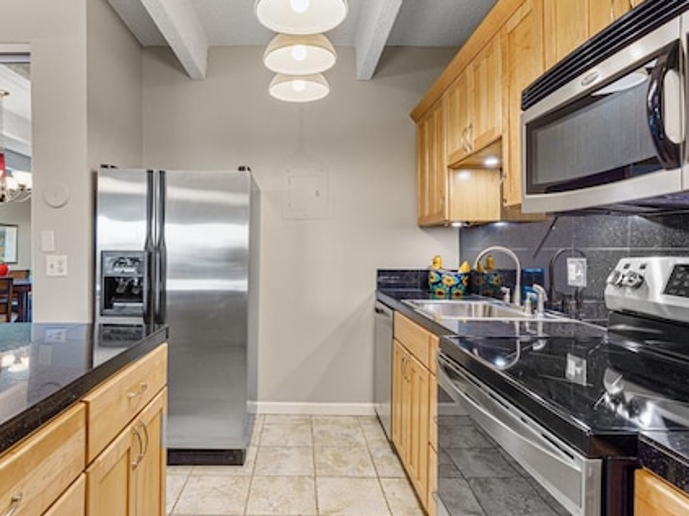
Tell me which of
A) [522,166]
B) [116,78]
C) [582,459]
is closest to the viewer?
[582,459]

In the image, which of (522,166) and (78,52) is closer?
(522,166)

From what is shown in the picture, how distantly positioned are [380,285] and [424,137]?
3.71ft

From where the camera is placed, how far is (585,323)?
2007 mm

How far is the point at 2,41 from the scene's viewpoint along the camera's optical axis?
7.64ft

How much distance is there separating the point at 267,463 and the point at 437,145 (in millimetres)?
2221

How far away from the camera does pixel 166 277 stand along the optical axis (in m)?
2.57

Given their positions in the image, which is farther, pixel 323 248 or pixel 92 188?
pixel 323 248

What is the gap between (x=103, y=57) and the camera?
2.58m

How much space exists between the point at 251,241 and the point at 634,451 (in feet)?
7.26

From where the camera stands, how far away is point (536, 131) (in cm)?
161

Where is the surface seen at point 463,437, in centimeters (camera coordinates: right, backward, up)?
(35, -143, -54)

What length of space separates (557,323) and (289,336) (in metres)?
1.98

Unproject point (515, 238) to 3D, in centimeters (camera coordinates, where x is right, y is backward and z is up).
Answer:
(96, -273, 11)

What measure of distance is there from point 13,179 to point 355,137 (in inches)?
130

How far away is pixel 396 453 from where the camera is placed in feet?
9.21

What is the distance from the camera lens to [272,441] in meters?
2.96

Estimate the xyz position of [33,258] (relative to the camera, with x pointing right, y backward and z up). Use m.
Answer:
(-1.74, -2.38, 0.00)

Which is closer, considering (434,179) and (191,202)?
(191,202)

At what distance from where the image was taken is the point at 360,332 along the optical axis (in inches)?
139

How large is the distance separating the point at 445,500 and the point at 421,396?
64 cm

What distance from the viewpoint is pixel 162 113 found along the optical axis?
334cm

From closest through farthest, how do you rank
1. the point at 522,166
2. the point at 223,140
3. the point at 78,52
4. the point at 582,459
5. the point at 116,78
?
the point at 582,459 < the point at 522,166 < the point at 78,52 < the point at 116,78 < the point at 223,140
